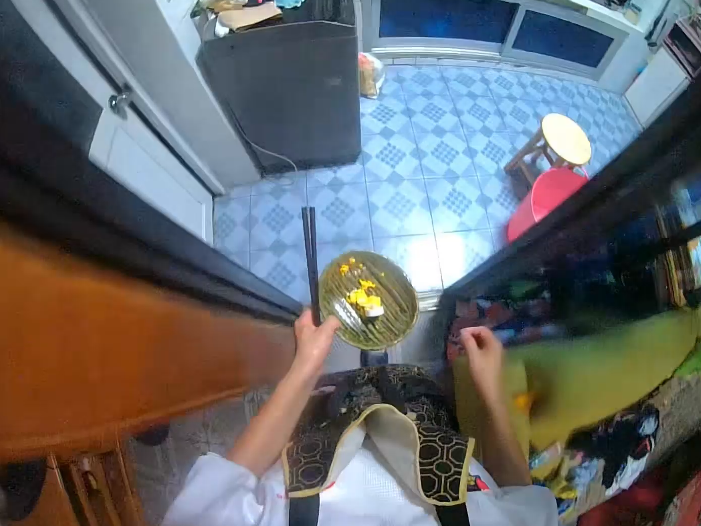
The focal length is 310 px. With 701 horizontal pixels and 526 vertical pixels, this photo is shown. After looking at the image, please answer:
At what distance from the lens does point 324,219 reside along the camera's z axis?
1.53 meters

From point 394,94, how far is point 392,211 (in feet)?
2.47

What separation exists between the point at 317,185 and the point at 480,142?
36.98 inches

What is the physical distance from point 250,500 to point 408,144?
1.64 meters

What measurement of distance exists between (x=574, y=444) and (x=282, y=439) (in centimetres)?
108.7

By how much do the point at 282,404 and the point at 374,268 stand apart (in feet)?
0.88

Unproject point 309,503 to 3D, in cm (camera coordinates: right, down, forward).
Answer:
(-3.8, 22.4, 22.4)

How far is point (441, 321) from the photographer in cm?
133.5

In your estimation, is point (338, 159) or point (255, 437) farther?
point (338, 159)

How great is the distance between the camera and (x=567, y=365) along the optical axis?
131.4 cm

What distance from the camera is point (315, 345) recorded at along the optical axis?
0.45 metres

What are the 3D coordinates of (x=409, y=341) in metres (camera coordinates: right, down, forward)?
(0.269, 0.356, 1.369)

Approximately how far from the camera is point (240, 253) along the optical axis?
1.45 meters

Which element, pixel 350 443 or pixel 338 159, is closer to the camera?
pixel 350 443

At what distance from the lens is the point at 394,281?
0.53 m

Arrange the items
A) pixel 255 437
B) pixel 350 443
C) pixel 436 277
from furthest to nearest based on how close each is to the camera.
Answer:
1. pixel 436 277
2. pixel 255 437
3. pixel 350 443

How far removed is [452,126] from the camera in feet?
5.23

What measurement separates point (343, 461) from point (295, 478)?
57mm

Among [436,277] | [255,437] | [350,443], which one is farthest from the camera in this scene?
[436,277]

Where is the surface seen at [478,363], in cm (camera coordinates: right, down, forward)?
(20.5, 16.1, 45.2)

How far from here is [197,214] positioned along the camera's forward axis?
1.42 meters

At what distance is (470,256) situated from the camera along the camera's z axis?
1453 mm
